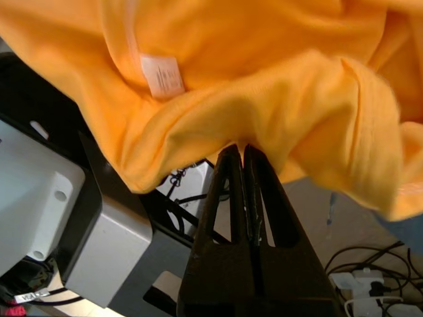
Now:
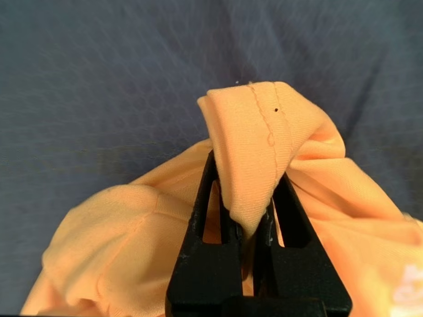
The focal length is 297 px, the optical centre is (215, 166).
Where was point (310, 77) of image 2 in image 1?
out of view
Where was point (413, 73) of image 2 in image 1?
out of view
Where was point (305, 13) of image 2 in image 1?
out of view
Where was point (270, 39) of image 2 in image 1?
out of view
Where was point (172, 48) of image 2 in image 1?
out of view
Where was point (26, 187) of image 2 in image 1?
out of view
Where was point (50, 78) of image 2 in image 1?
out of view
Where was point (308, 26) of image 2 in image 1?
out of view
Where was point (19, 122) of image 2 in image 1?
out of view
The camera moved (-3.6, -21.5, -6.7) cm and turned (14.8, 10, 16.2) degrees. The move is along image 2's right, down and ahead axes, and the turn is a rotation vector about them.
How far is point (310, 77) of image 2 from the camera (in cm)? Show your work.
In image 1: out of view, so can't triangulate
Depth ≈ 14.5 cm
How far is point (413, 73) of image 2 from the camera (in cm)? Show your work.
In image 1: out of view, so can't triangulate
Depth ≈ 14.5 cm
